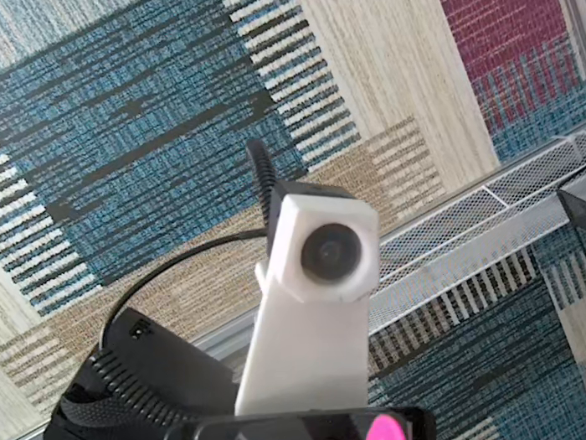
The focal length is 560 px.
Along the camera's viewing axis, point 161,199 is 66.4 cm out.
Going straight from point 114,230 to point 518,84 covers 48.3 cm.
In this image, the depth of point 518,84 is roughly 64.7 cm.
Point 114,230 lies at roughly 67.1 cm from the camera.
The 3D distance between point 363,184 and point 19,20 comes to 36.4 cm.
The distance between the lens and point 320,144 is 65.5 cm.
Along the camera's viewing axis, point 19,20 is 62.5 cm out.
